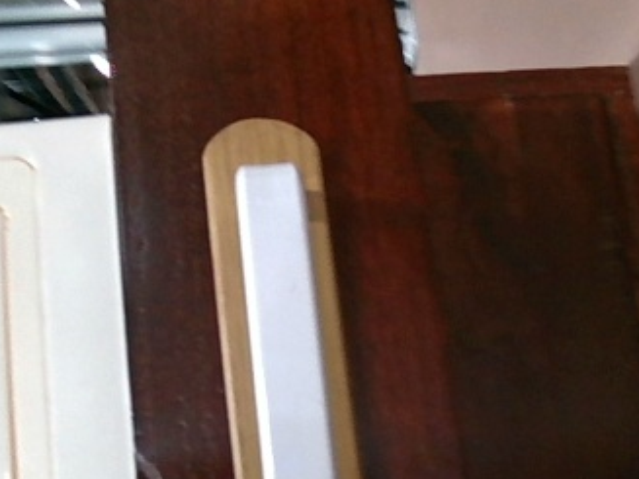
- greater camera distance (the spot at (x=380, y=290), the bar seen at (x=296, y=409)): the spot at (x=380, y=290)
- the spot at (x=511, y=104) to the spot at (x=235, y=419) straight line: 7.5 inches
